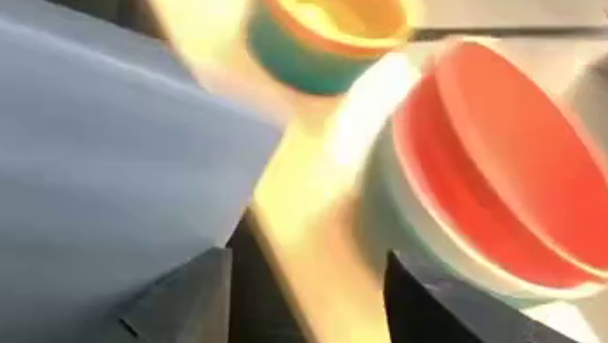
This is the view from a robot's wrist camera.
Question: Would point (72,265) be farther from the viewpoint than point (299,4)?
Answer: nope

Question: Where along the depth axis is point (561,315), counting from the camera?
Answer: 39.8 cm

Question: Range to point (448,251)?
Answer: 30.0 cm

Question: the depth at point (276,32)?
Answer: 40.1 cm

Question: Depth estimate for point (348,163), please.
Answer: 39.6 cm

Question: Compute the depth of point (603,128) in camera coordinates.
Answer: 255.9 cm

